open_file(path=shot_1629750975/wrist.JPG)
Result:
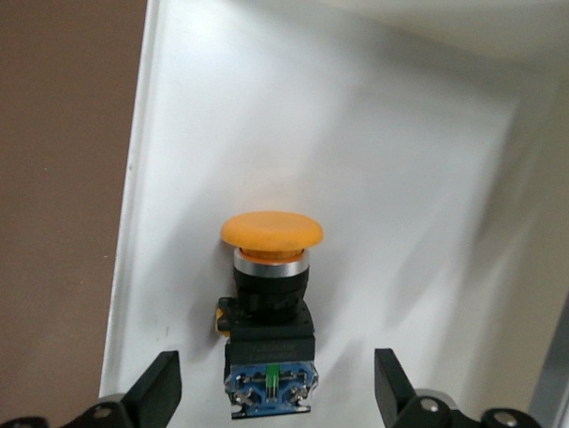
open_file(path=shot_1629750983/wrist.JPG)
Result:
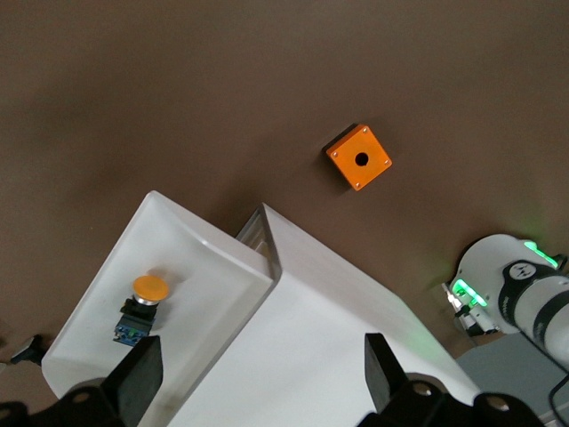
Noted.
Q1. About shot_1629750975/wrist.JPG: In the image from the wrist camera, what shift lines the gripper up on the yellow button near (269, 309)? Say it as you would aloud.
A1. left: zero centimetres, up: three centimetres

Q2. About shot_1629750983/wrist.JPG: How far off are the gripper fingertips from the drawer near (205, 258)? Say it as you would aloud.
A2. twenty-five centimetres

